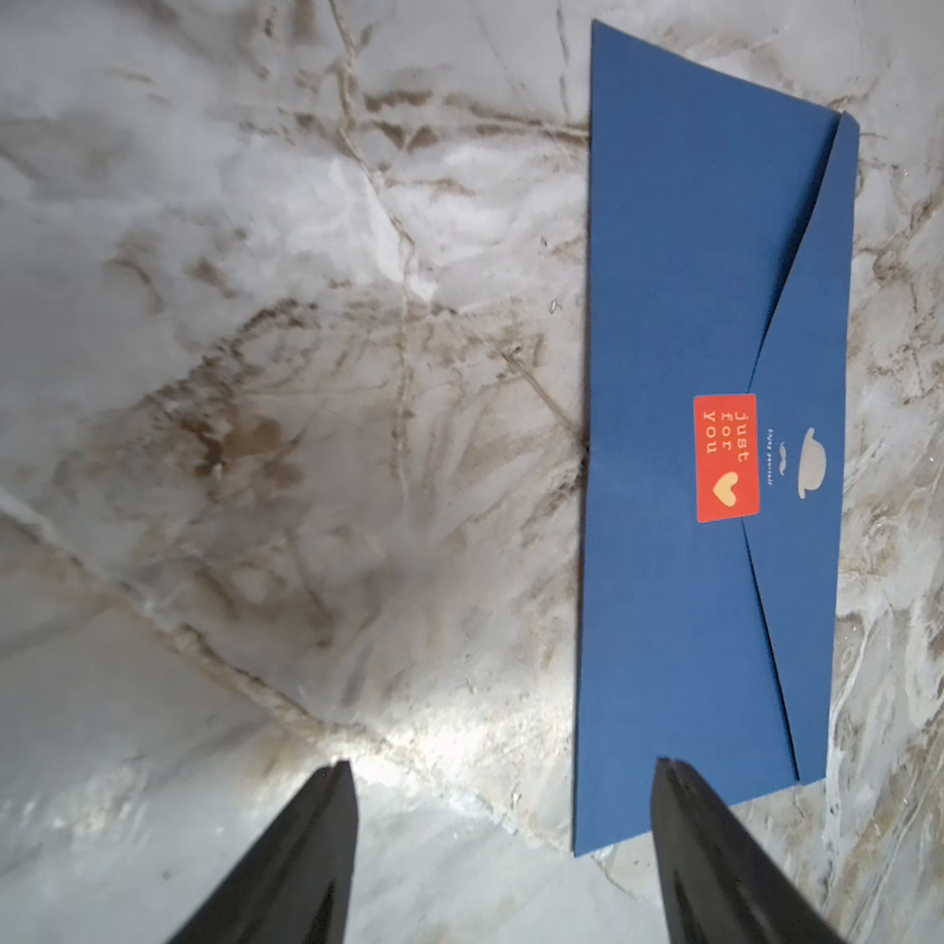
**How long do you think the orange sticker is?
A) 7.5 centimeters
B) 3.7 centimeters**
B

